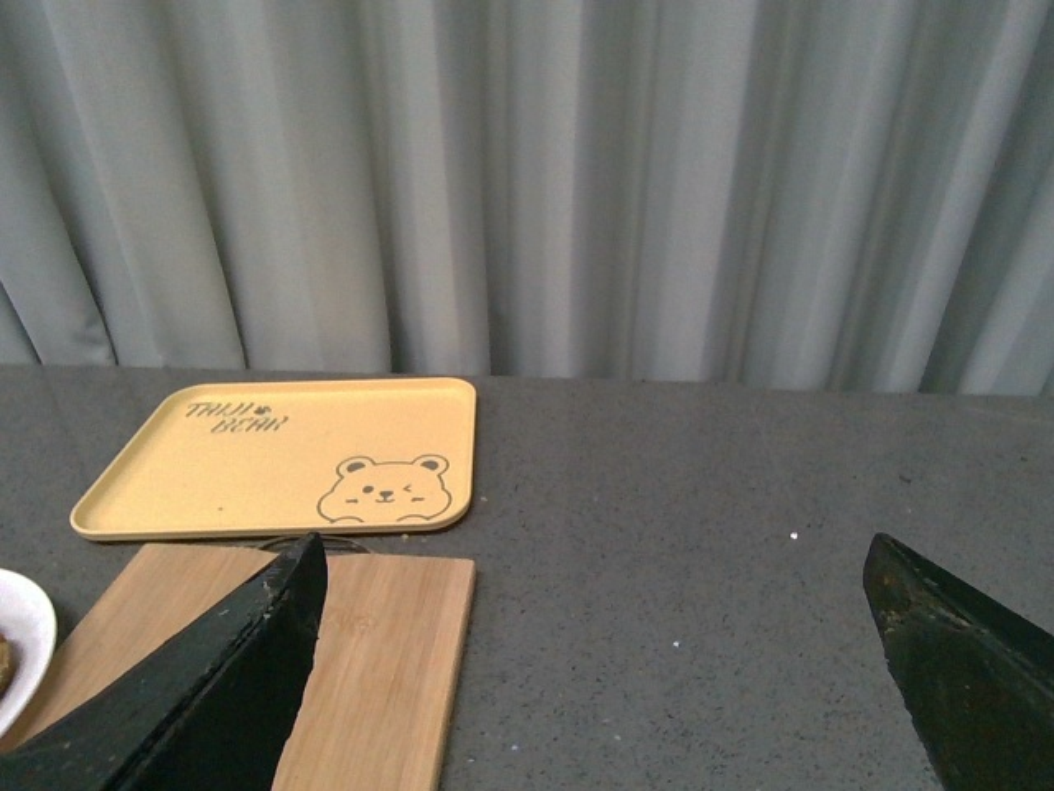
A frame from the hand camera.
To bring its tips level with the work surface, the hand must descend 26.8 centimetres.
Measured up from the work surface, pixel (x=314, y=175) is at 22.0 centimetres.
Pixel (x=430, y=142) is 24.8 centimetres above the work surface.
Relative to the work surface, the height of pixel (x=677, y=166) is 22.4 centimetres.
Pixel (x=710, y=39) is 33.2 centimetres above the work surface.
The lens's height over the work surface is 33.7 centimetres.
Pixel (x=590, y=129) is 25.7 centimetres above the work surface.
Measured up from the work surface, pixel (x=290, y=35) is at 33.6 centimetres.
